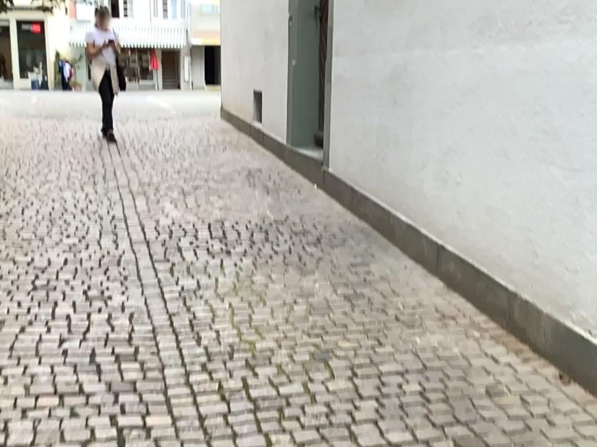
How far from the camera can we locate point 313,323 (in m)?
4.24

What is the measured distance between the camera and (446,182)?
491 cm

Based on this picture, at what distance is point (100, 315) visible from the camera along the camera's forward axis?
14.2 feet

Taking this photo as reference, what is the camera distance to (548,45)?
380cm

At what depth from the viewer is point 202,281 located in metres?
4.91

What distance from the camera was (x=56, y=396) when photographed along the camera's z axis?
3378mm

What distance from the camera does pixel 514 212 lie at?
13.5 ft

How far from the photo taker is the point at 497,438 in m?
3.06

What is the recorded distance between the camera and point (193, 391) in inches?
137

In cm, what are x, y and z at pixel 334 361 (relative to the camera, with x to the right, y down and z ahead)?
(15, 58, 377)

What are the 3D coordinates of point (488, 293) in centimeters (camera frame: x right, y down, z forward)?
(90, 34, 433)
